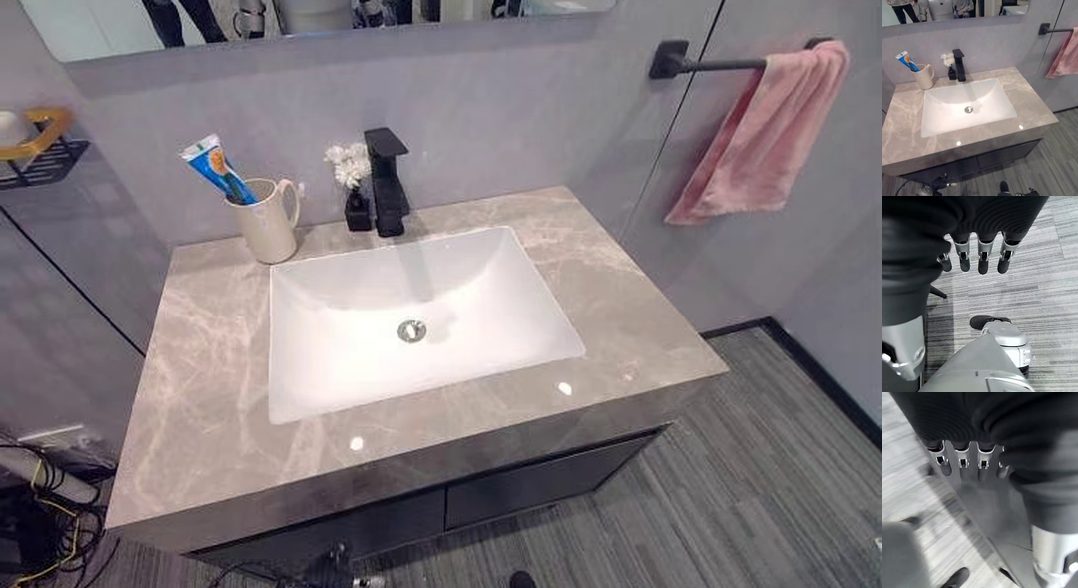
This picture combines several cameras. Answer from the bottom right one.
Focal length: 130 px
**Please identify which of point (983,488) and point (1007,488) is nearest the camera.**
Point (1007,488).

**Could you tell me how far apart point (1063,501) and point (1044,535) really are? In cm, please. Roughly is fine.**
3 centimeters.

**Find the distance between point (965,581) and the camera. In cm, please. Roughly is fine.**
59 centimeters.

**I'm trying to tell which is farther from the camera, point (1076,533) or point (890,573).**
Point (890,573).

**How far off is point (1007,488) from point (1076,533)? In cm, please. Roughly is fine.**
19 centimeters.

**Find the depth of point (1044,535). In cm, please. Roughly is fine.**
8 centimeters.

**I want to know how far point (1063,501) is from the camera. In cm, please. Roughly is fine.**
6 centimeters.

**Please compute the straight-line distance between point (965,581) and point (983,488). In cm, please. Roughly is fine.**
54 centimeters.

